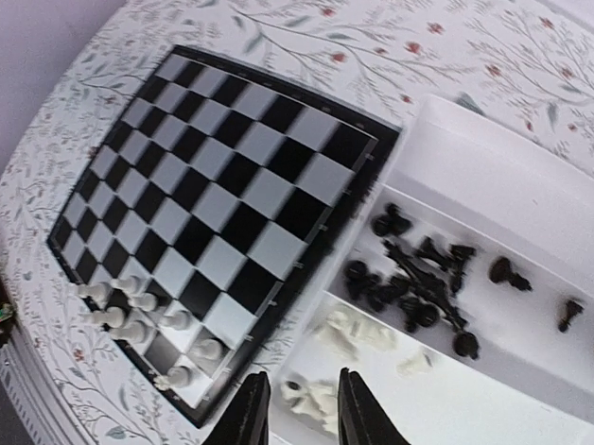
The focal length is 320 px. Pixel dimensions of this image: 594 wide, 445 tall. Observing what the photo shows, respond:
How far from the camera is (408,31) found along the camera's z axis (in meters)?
0.27

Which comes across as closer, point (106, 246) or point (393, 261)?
point (393, 261)

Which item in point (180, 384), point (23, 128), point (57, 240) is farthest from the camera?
point (23, 128)

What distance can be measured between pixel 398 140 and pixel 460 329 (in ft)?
0.48

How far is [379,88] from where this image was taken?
26.2 cm

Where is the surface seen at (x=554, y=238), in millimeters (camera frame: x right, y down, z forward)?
(200, 13, 195)

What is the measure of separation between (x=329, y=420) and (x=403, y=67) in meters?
0.30

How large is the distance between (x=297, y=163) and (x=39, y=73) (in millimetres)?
548

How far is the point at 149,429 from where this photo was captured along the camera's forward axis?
0.24m

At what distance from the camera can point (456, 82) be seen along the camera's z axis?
246 millimetres

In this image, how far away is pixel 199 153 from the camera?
27.0cm

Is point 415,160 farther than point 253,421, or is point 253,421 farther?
point 415,160

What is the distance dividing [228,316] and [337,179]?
0.425ft

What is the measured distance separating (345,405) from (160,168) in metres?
0.26

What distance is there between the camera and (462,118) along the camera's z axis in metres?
0.21

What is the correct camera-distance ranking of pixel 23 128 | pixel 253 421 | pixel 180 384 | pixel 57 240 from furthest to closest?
pixel 23 128 > pixel 57 240 > pixel 180 384 > pixel 253 421

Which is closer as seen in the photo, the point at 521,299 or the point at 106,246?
the point at 521,299

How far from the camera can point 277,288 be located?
0.741 feet

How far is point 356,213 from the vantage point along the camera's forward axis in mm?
236

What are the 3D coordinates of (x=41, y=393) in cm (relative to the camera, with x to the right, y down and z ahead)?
(-32.4, 21.7, 27.8)

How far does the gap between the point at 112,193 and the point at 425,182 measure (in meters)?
0.29

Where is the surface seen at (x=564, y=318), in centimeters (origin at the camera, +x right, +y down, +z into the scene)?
(20.2, 7.3, 17.8)

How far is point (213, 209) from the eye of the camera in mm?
252
